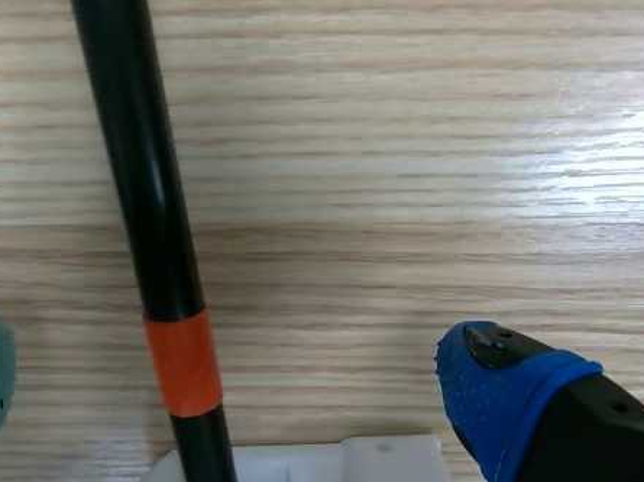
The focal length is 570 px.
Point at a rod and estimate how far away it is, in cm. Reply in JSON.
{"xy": [110, 3], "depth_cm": 8.6}
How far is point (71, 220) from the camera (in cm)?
12.5
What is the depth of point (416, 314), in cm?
14.1
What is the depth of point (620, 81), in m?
0.113
